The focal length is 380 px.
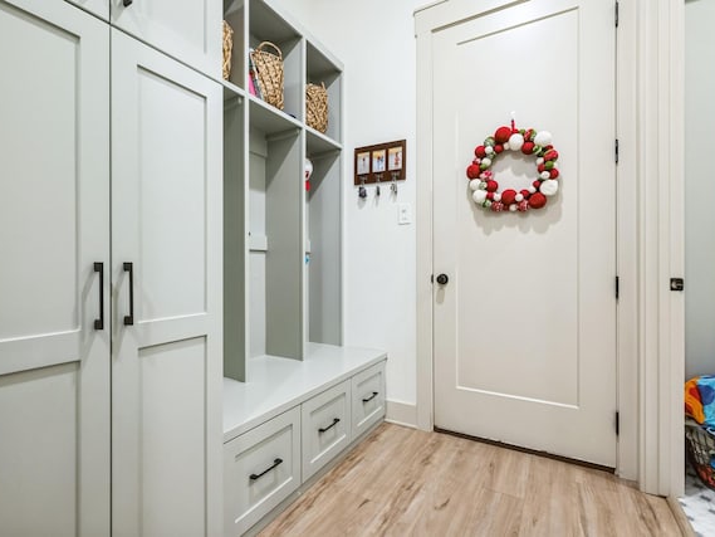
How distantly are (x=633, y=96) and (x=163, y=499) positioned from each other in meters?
2.29

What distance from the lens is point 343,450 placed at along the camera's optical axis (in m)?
1.86

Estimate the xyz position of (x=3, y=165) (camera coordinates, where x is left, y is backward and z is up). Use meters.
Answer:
(0.67, -0.70, 0.19)

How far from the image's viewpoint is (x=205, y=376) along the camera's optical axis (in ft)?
3.61

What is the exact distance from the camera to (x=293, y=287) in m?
2.13

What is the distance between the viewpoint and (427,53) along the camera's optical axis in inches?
85.4

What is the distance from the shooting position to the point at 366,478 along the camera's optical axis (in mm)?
1686

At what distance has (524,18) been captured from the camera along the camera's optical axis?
195cm

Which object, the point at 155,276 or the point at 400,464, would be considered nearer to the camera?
the point at 155,276

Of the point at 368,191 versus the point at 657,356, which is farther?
the point at 368,191

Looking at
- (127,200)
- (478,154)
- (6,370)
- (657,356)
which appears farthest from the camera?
(478,154)

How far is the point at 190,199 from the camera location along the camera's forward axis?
105cm

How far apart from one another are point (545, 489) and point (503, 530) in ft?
1.20

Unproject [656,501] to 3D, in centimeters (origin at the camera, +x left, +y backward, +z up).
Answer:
(-119, -157, -93)

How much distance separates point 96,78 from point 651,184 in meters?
1.95

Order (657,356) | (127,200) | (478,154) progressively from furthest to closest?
(478,154) > (657,356) > (127,200)

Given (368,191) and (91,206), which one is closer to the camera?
(91,206)

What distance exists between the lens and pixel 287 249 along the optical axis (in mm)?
2149

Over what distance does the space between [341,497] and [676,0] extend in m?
2.38

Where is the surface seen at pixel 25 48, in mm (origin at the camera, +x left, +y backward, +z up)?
(649, -728, 430)

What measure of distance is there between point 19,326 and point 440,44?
2.25m

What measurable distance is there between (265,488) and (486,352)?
4.14 feet

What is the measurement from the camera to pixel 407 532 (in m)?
1.36
